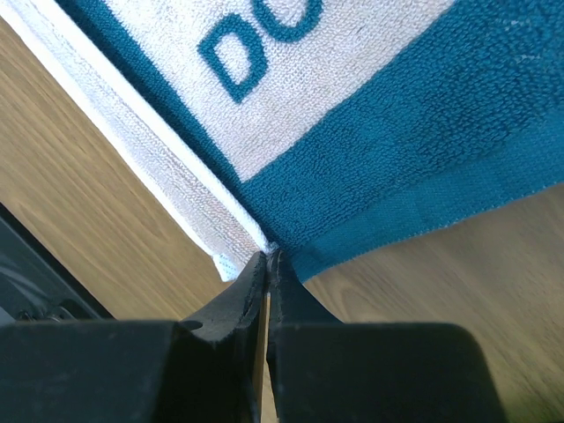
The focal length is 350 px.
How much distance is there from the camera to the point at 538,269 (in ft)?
0.442

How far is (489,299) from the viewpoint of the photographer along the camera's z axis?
14.8 centimetres

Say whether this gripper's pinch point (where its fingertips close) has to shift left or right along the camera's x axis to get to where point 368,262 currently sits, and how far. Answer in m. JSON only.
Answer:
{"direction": "right", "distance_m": 0.045}

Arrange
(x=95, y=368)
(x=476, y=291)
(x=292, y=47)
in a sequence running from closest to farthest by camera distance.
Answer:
(x=95, y=368) → (x=292, y=47) → (x=476, y=291)

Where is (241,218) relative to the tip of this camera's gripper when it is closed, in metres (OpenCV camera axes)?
(-0.015, -0.017, 0.017)

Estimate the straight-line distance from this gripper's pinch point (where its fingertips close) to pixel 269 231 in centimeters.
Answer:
2.2

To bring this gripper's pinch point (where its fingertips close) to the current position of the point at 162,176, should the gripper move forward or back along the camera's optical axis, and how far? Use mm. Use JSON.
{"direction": "forward", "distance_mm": 28}

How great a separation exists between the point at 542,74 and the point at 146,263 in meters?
0.219

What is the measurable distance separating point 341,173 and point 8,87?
0.192m

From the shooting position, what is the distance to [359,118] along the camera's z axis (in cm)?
13.0

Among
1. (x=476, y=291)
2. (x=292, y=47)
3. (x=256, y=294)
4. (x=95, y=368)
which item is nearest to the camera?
(x=95, y=368)

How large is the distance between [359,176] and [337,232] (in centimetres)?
2.9

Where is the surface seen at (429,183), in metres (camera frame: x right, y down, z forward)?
(0.055, -0.012, 0.131)

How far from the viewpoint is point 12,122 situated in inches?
8.06

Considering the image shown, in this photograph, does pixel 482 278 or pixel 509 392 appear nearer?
pixel 482 278

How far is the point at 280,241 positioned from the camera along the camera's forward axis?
0.551 ft

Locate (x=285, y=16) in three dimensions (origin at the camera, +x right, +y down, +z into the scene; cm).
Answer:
(0.1, -7.0, 12.2)

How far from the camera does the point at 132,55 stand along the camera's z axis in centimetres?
15.2

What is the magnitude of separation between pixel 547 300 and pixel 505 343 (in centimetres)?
2.9

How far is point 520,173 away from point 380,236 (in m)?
0.055

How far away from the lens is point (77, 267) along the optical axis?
0.846ft

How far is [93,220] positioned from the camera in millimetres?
223

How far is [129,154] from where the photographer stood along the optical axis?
0.587 ft

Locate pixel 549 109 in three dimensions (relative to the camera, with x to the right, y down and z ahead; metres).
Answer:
(0.082, -0.032, 0.106)

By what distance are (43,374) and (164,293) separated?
0.214 meters

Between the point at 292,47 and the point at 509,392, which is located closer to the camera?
the point at 292,47

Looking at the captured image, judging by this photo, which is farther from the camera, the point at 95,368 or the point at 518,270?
the point at 518,270
